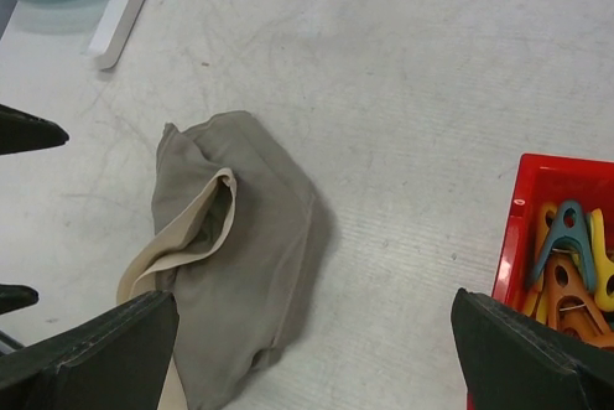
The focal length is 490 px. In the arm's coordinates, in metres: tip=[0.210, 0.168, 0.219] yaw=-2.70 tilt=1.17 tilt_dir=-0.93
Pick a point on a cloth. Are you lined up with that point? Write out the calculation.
Cloth: at (233, 201)
Where the gripper would land if lowered straight down: (438, 333)
Gap right in the picture ~ -0.151 m
Gap up in the picture ~ 0.106 m
Picture right, in the arm's axes = (cos(yaw), sin(yaw)) = (cos(-2.70), sin(-2.70)) = (-0.904, -0.427)
Picture up, in the arm's axes = (-sin(yaw), cos(yaw)) = (0.427, -0.904)
Move = gap right * picture right + gap up * picture up = -0.151 * (-0.904, -0.427) + 0.106 * (0.427, -0.904) = (0.182, -0.031) m
Goal = tip + move = (0.210, 0.168) + (0.182, -0.031) = (0.392, 0.137) m
Distance to move = sqrt(0.182**2 + (-0.031)**2) = 0.185 m
Lined up (within 0.02 m)? 0.185 >= 0.02, so no
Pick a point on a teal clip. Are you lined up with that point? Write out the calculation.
Teal clip: at (568, 234)
Where the gripper would land if lowered straight down: (438, 333)
Gap right in the picture ~ 0.087 m
Gap up in the picture ~ 0.053 m
Picture right, in the arm's axes = (cos(yaw), sin(yaw)) = (cos(-2.70), sin(-2.70)) = (-0.904, -0.427)
Picture up, in the arm's axes = (-sin(yaw), cos(yaw)) = (0.427, -0.904)
Move = gap right * picture right + gap up * picture up = 0.087 * (-0.904, -0.427) + 0.053 * (0.427, -0.904) = (-0.056, -0.085) m
Goal = tip + move = (0.210, 0.168) + (-0.056, -0.085) = (0.154, 0.083) m
Distance to move = sqrt((-0.056)**2 + (-0.085)**2) = 0.102 m
Lined up (within 0.02 m)? 0.102 >= 0.02, so no
